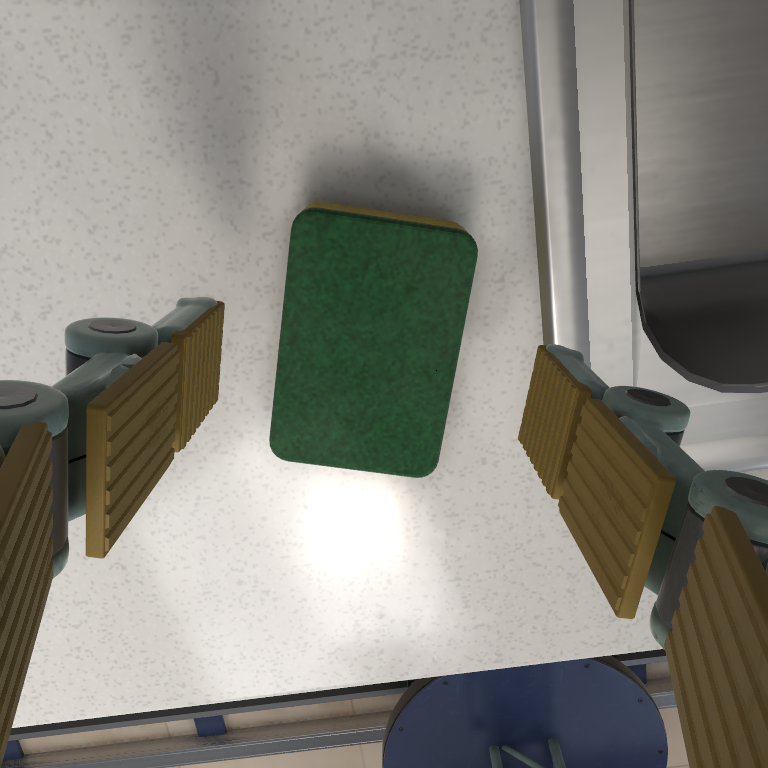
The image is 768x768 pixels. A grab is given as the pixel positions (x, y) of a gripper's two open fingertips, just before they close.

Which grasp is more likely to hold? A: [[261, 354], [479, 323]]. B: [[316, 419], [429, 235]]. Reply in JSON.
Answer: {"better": "A", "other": "too_narrow"}

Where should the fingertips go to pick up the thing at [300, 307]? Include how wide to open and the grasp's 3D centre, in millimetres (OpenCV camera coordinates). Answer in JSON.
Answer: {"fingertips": [[257, 319], [479, 350]], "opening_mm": 88, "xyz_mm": [-6, -19, 275]}

